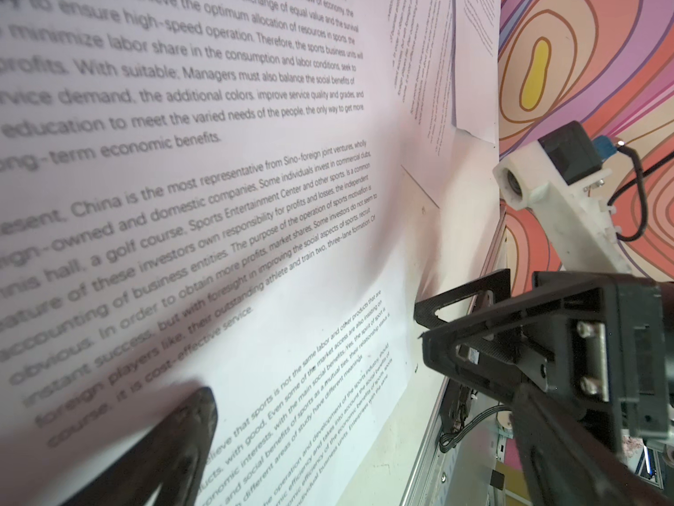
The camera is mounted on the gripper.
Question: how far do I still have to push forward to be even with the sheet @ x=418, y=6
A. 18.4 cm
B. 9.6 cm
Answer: A. 18.4 cm

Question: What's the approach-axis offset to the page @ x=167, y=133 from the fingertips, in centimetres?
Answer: 2.5 cm

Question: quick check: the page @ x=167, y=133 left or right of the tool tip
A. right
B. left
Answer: B. left

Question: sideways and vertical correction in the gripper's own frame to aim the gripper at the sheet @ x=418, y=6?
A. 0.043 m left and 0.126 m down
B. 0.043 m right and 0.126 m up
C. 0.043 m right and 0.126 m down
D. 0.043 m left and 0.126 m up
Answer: B. 0.043 m right and 0.126 m up

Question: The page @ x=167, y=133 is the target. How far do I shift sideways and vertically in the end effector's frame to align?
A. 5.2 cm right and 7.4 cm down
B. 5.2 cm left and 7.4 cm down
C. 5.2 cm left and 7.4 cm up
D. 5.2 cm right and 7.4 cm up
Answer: C. 5.2 cm left and 7.4 cm up

